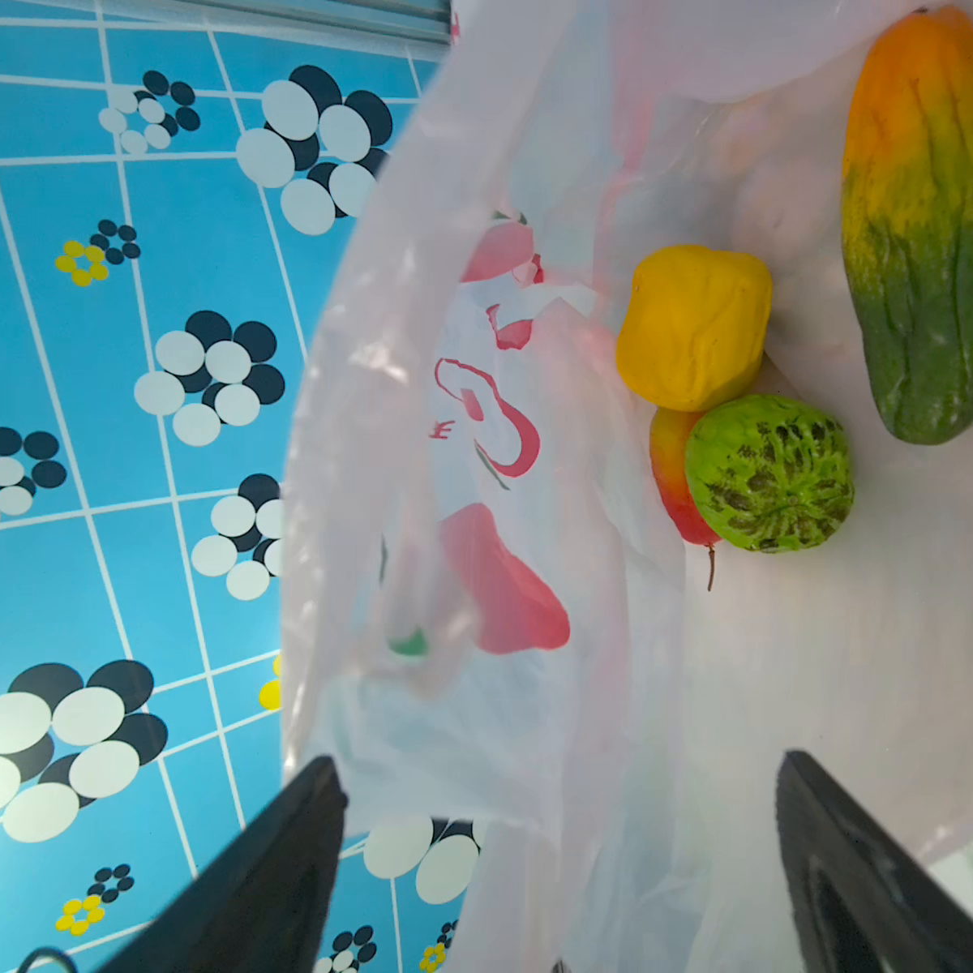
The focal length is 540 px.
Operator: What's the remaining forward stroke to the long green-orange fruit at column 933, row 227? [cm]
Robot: 13.0 centimetres in the pointing direction.
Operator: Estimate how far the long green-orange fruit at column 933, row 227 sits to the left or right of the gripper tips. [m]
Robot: Roughly 0.124 metres right.
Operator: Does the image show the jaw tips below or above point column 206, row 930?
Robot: In the image, the jaw tips are above point column 206, row 930.
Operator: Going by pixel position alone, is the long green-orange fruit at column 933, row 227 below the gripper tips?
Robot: No.
